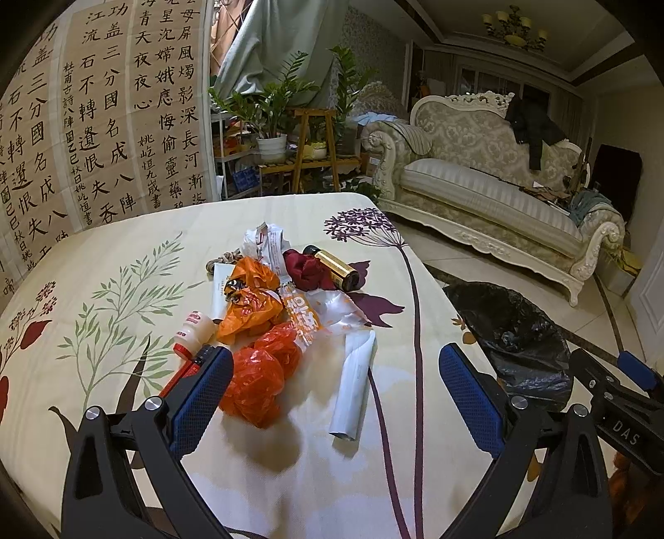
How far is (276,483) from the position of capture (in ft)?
0.372

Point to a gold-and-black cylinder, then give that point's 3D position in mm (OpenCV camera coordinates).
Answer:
[336, 267], at (2, -11, 249)

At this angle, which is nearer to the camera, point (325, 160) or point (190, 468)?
point (190, 468)

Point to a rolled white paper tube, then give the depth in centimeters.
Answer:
[353, 389], 15.8 centimeters

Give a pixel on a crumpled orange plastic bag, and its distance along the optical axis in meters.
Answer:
(257, 382), 0.129 meters

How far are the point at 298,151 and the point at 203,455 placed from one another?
4.031 ft

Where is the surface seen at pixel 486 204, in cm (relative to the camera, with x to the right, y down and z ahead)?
(86.9, -42.9, 123.8)

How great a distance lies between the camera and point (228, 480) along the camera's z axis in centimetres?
11.0

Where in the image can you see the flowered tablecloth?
[124, 256]

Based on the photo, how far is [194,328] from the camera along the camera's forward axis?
0.582 feet

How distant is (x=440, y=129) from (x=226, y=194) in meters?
1.687

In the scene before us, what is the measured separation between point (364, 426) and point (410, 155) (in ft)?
5.485

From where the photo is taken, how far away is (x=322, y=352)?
7.67 inches

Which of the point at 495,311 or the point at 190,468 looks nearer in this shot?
the point at 190,468

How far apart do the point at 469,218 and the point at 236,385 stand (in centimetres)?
157.5

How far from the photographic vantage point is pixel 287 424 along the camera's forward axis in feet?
0.481

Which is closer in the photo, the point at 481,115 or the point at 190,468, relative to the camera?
the point at 190,468

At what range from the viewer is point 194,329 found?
0.581 feet

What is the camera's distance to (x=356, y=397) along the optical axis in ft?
0.506

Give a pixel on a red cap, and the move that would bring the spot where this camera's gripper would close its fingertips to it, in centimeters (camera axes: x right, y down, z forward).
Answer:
(182, 351), offset (-11.8, 2.2, 3.6)

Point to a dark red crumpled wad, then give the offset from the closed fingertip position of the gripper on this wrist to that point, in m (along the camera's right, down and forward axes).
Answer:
(307, 269), offset (-0.024, -0.043, 0.093)

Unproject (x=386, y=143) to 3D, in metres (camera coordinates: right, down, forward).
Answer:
(0.323, -0.849, 1.420)

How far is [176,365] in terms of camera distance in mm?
171
